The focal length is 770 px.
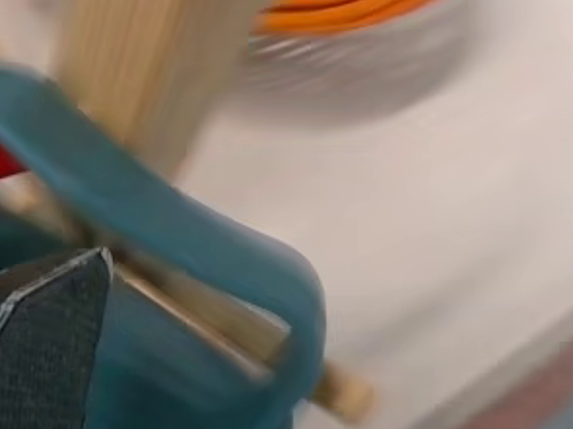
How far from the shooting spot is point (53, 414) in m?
0.085

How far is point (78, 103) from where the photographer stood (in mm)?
115

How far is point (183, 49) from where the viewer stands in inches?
4.06

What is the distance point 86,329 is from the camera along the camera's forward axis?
0.315 ft

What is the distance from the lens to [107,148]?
0.114 m

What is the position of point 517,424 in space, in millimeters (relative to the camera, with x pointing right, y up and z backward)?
(92, -83, -305)

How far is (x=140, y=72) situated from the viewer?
10.6 centimetres

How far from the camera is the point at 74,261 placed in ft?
0.306

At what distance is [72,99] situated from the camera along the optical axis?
11.4cm

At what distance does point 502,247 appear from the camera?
0.344m

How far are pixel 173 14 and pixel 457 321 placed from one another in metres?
0.248

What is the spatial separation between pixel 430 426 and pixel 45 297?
0.239 m

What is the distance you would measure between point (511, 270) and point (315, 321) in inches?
9.04

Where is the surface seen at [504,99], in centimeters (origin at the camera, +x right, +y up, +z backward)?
(11.1, 5.8, -38.5)

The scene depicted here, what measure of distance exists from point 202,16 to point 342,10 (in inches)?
8.26

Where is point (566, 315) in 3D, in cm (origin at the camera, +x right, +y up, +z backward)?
(12.4, -4.5, -33.9)
